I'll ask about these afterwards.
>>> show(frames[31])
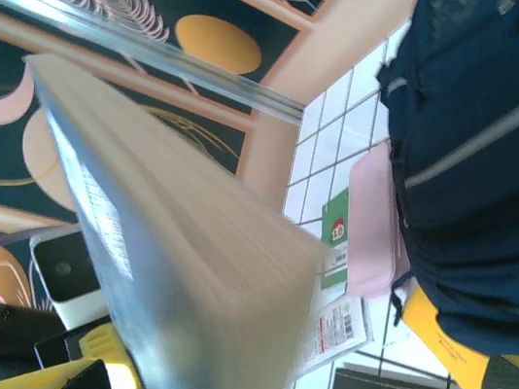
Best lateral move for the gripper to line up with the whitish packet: right.
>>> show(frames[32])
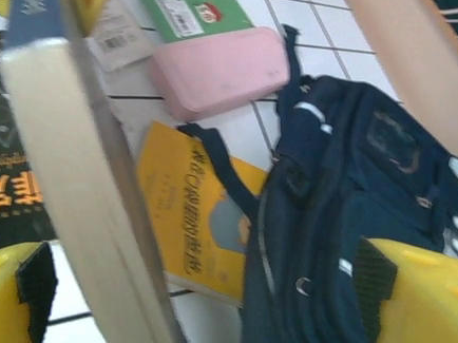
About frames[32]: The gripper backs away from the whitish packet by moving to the right.
